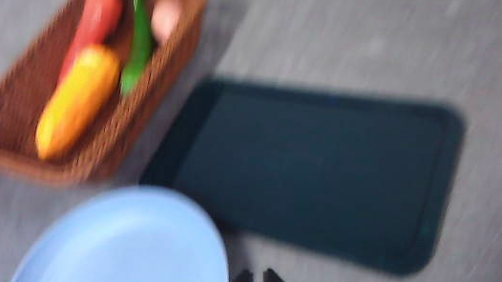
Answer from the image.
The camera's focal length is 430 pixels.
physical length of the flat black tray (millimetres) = 274
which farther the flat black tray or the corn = corn
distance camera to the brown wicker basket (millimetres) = 480
